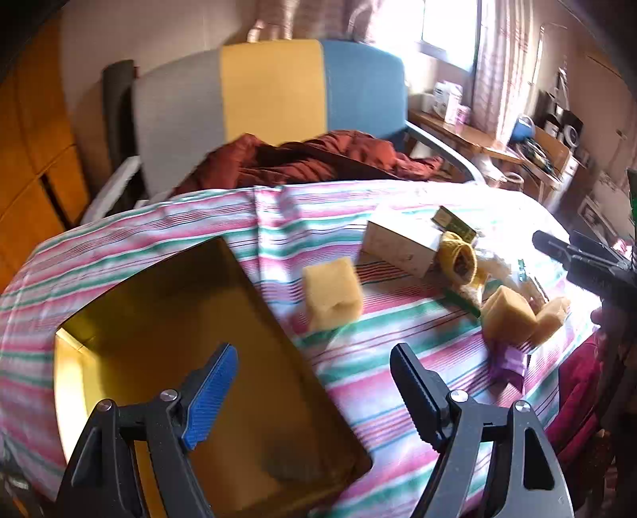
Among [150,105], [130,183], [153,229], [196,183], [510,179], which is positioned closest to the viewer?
[153,229]

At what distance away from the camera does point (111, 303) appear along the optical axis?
0.743 feet

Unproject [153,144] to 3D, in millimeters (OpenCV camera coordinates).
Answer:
(-619, -521, 695)

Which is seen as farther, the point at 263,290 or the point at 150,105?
the point at 150,105

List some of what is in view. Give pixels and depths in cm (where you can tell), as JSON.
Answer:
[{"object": "striped cloth", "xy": [199, 223], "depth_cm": 36.6}, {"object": "white carton", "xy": [402, 243], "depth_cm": 29.0}, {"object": "open gold box", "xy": [207, 359]}]

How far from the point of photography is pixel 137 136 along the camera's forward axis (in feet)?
2.15

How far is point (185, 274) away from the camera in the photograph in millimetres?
272

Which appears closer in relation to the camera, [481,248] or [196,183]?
[481,248]

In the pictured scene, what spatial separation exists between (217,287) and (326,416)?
0.20 meters

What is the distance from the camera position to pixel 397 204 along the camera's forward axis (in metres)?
0.42

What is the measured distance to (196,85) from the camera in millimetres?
610

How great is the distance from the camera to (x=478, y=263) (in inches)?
11.39

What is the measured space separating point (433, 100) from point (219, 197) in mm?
1318

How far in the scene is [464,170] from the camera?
656mm

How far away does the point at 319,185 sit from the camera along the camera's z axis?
44.7 cm

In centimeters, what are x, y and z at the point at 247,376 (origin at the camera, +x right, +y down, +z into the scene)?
(-6.5, 9.7, 22.1)

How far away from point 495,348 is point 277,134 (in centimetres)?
92.4

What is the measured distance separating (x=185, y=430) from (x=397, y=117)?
1.15 meters
